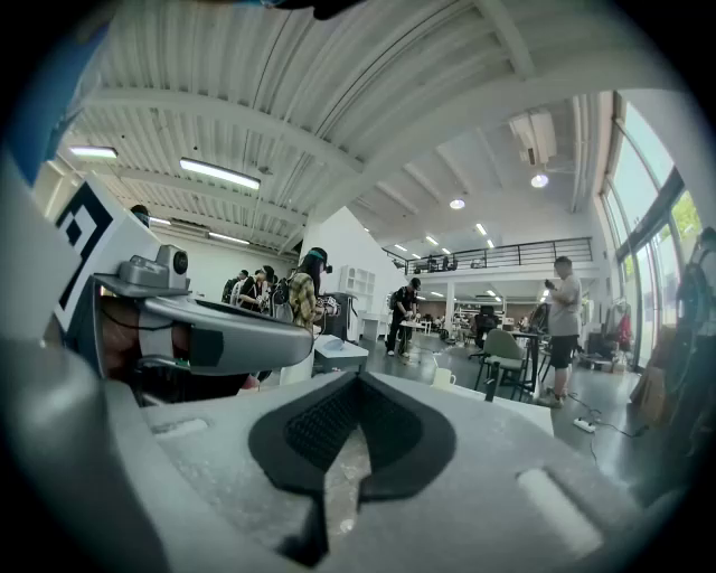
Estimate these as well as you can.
Question: Which one is closer up, pixel <336, 222> or the cup located at <444, 377>?
A. the cup located at <444, 377>
B. pixel <336, 222>
Answer: A. the cup located at <444, 377>

Question: Say the depth of pixel <412, 157>.
A. 0.7 metres
B. 0.4 metres
C. 1.4 metres
D. 2.7 metres
Answer: C. 1.4 metres

Question: I'd like to know which is nearer the camera: pixel <503, 195> or pixel <426, 203>.
A. pixel <426, 203>
B. pixel <503, 195>
Answer: B. pixel <503, 195>

